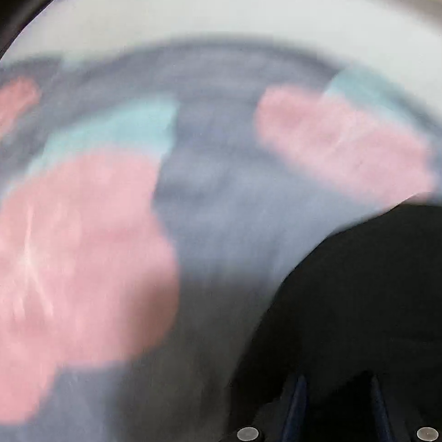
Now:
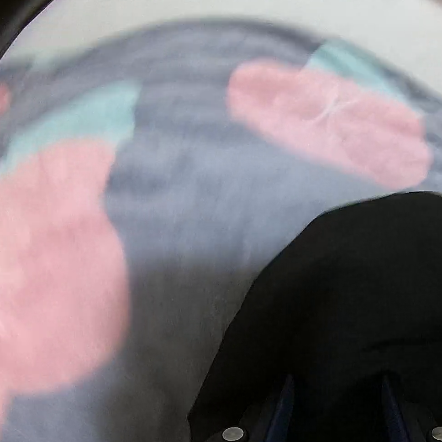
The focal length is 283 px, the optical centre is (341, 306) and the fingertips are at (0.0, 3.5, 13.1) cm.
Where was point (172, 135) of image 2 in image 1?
[211, 154]
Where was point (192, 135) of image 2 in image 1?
[228, 156]
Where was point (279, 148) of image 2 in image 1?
[302, 171]
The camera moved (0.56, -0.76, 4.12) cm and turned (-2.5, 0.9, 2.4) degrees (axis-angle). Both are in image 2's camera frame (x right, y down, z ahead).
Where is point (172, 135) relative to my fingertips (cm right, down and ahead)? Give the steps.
In image 1: (211, 154)
Lens distortion: too large to triangulate
Depth by eye ≈ 17.1 cm
Right of the camera ≈ -14.0 cm
Down from the camera ≈ -14.1 cm
From the fingertips = (right, down, depth) - fingertips = (-14.0, -14.1, 17.1) - (0.0, 3.5, 13.1) = (-14.0, -17.6, 4.0) cm
Would the fingertips close on that exact spot? no
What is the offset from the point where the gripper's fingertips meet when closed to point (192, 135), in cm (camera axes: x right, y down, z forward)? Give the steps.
In image 1: (228, 156)
Lens distortion: too large to triangulate
Depth by eye ≈ 18.0 cm
Right of the camera ≈ -12.4 cm
Down from the camera ≈ -14.2 cm
From the fingertips = (right, down, depth) - fingertips = (-12.4, -14.2, 18.0) - (0.0, 3.5, 13.1) = (-12.4, -17.7, 4.9) cm
Would the fingertips close on that exact spot? no
